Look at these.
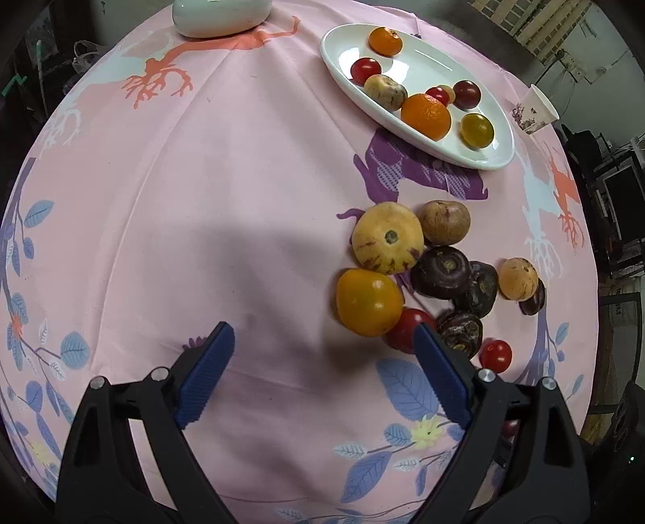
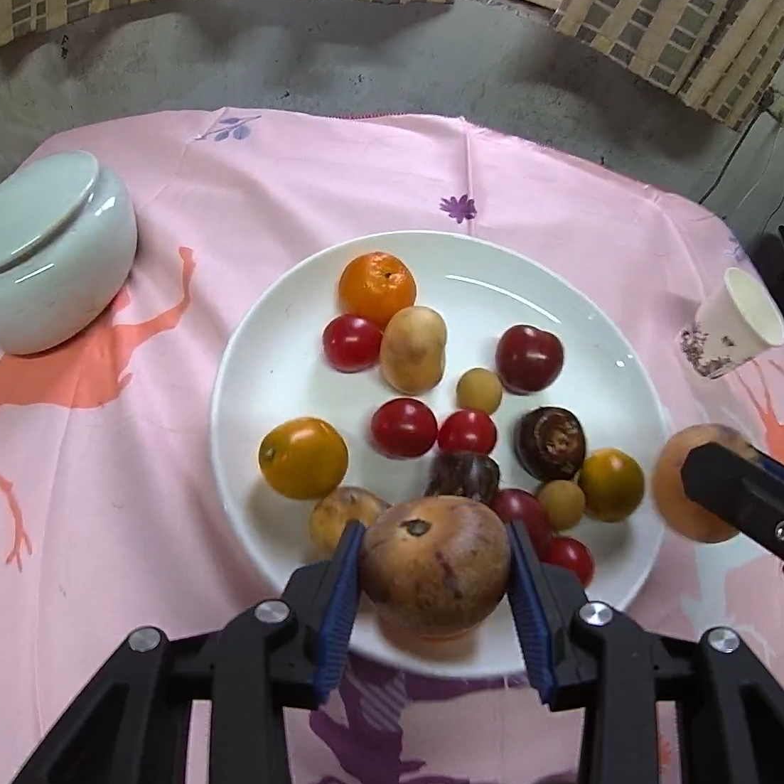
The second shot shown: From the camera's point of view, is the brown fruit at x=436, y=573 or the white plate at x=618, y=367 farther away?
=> white plate
